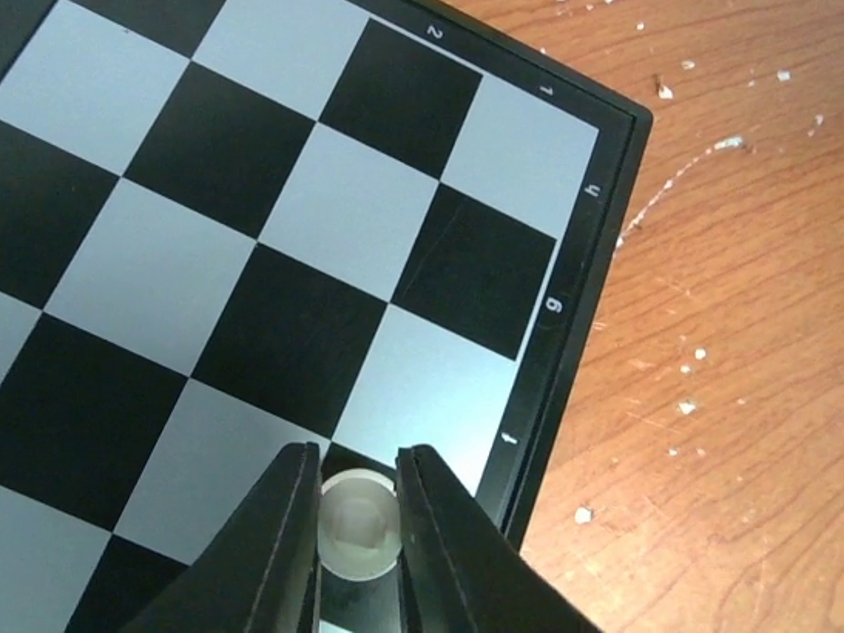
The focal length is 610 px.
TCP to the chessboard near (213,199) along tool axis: 5.2 cm
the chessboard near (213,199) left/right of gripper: left
